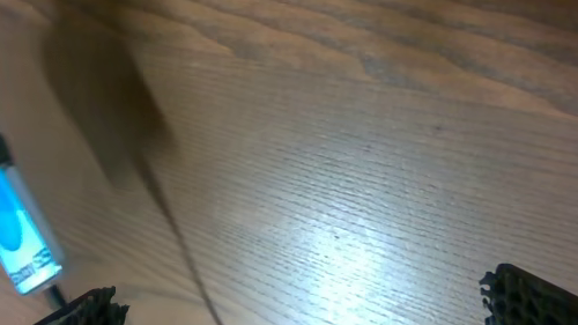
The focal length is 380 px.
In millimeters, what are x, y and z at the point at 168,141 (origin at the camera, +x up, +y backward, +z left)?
(15, -263, 85)

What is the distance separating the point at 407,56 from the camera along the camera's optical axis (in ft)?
0.64

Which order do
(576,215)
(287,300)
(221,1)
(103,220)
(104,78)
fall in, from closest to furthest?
(576,215) < (221,1) < (287,300) < (104,78) < (103,220)

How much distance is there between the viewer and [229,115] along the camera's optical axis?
24.1 cm

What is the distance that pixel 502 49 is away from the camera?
0.18 metres

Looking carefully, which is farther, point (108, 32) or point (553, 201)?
point (108, 32)

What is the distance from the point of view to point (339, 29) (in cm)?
20.7

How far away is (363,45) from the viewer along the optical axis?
203 millimetres

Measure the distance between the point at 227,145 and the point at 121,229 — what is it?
124 millimetres

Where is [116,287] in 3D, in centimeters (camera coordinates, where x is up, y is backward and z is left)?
(-10.5, -31.1, 14.5)

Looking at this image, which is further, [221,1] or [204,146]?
[204,146]

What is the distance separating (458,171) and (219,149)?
14.6cm

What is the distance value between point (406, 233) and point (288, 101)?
0.10 m

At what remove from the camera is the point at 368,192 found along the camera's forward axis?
0.711 feet

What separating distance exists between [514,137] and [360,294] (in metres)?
0.12

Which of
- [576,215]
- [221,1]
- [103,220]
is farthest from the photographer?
[103,220]

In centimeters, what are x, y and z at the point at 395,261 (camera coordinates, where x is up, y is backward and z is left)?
(-5.8, -21.8, -6.2)

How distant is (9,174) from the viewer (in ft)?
0.64

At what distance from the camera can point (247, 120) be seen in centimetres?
23.7

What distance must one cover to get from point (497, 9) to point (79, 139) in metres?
0.29

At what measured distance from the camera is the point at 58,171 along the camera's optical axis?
1.021ft

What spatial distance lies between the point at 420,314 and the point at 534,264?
67mm

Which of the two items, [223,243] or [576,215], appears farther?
[223,243]
